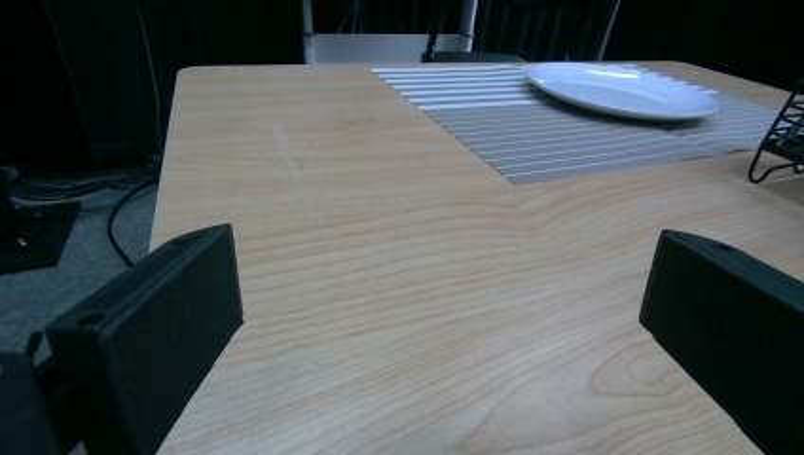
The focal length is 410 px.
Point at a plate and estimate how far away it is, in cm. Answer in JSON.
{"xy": [622, 90], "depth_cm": 49.6}
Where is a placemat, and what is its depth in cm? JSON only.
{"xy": [569, 143], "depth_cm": 35.2}
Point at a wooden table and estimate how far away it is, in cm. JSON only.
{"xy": [361, 236], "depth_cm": 21.9}
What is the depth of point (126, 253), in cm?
103.7
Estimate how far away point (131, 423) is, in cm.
5.8
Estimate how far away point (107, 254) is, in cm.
103.0
